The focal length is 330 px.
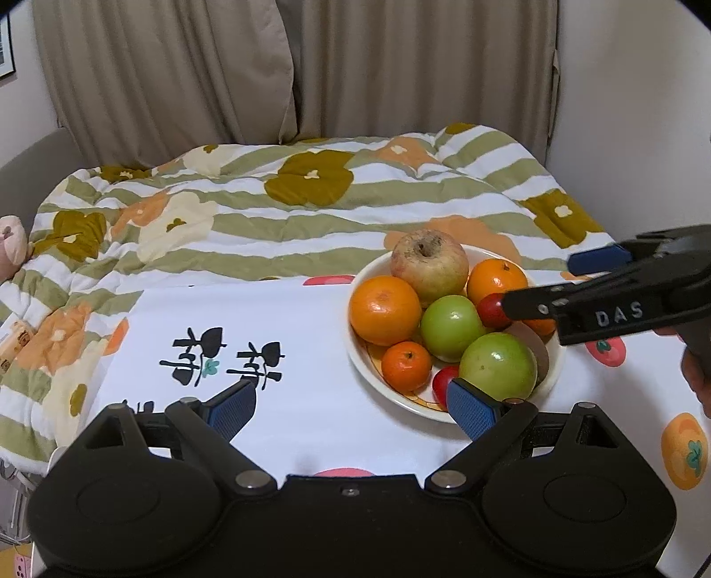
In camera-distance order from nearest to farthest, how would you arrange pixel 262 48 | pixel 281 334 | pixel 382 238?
pixel 281 334
pixel 382 238
pixel 262 48

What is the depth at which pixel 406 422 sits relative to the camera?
242 millimetres

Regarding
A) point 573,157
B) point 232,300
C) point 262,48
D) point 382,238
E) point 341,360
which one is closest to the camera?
point 341,360

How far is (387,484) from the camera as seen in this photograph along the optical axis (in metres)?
0.06

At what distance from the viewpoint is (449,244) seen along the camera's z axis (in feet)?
0.91

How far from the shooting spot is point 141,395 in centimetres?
26.4

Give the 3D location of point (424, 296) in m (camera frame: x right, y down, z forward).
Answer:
(0.063, -0.010, 0.276)

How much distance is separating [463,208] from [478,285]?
20.24 inches

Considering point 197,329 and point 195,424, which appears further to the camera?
point 197,329

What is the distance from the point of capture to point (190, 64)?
87.1 cm

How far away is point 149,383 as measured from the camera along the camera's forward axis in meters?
0.27

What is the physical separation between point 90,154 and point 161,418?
1702mm

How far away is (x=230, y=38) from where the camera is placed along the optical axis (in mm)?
773

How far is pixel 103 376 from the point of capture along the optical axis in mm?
274

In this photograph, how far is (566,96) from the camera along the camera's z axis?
2.810 ft

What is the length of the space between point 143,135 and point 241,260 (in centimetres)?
101.4

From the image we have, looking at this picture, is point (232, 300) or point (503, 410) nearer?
point (503, 410)

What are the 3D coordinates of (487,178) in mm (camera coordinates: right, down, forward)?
(410, -391, 880)

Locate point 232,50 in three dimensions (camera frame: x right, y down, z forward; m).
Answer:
(-0.396, -0.865, 0.808)

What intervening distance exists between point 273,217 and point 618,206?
1.05 m

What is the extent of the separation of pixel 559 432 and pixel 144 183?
138.4cm

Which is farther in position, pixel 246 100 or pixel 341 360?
pixel 246 100

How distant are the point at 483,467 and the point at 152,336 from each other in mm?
349
